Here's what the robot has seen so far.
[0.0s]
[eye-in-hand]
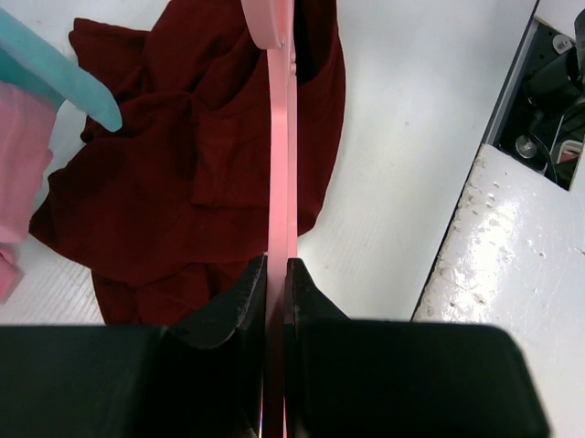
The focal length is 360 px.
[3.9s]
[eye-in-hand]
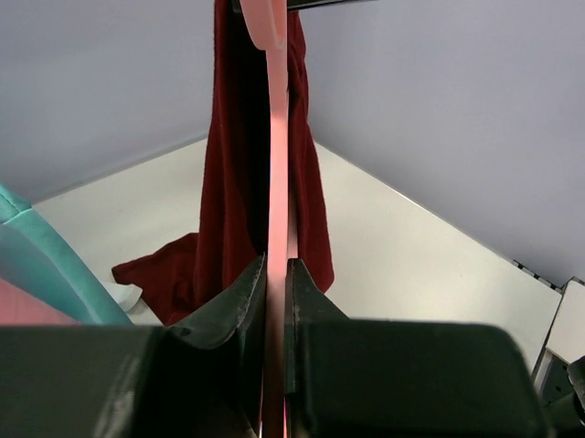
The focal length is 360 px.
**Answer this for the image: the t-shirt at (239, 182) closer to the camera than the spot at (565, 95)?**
Yes

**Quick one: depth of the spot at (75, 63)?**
521 millimetres, roughly.

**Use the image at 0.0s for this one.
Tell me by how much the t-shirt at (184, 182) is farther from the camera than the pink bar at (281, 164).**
Something like 161 millimetres.

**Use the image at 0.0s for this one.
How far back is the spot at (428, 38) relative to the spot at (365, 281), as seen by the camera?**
The gap is 62 millimetres.

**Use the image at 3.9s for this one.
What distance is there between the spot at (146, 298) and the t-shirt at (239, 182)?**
It comes to 365 millimetres.

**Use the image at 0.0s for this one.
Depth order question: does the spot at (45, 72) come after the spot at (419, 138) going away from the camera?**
No

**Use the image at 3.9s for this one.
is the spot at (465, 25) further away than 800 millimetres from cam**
No

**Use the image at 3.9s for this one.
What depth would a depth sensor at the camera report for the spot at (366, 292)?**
536 millimetres.

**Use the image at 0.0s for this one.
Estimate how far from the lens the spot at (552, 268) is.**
Depth: 417 millimetres.

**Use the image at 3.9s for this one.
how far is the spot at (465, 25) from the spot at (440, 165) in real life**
Close to 241 millimetres.

